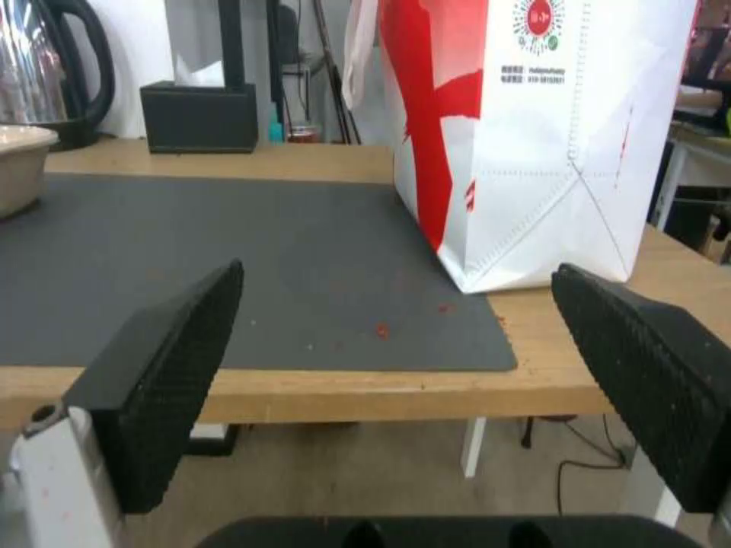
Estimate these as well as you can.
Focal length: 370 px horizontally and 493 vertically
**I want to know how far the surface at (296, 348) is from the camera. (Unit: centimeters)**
26.4

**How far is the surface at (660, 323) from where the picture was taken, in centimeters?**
8.2

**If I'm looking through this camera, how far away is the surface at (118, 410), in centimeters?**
6.4

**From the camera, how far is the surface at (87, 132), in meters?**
0.733

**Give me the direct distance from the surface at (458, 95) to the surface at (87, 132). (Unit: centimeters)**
76.9

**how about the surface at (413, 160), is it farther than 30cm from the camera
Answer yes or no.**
Yes.

